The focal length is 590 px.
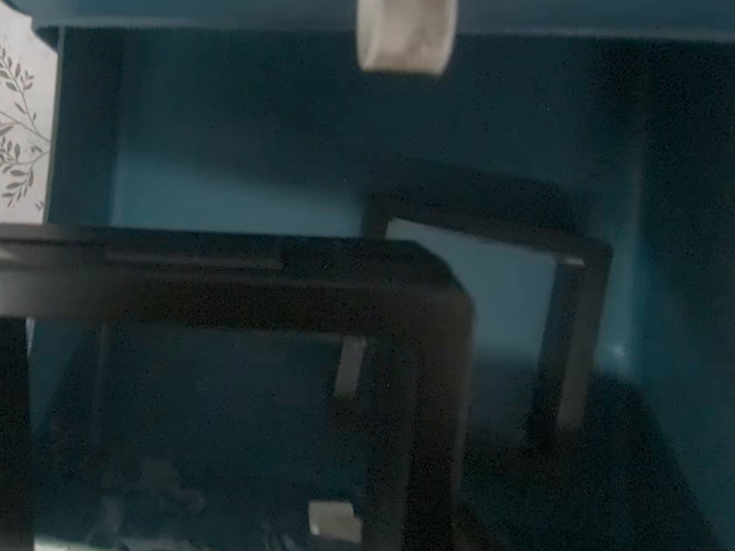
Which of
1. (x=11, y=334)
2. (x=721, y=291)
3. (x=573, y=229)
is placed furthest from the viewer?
(x=573, y=229)

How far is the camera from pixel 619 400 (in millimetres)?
224

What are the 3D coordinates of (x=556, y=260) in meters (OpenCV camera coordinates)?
(0.057, -0.006, 0.218)

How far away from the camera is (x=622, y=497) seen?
0.223m

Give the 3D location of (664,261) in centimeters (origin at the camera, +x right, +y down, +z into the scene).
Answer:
(8.3, -0.6, 21.1)

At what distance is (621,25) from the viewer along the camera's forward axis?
0.137 m

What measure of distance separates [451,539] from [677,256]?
5.80 inches

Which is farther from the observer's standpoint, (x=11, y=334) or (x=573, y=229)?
(x=573, y=229)

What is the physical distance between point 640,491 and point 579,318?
0.173ft

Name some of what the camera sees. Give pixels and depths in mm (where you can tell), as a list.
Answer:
- open drawer [704, 267]: 191 mm
- black brooch box [199, 285]

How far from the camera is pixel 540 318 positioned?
8.73 inches

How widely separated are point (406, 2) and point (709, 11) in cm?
6.5

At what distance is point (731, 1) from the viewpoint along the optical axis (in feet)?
0.416

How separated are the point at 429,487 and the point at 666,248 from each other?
0.156m

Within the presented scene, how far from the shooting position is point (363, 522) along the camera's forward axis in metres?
0.091

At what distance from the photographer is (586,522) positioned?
8.79 inches

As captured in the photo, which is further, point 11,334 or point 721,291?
point 721,291

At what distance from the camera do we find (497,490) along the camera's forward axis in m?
0.221
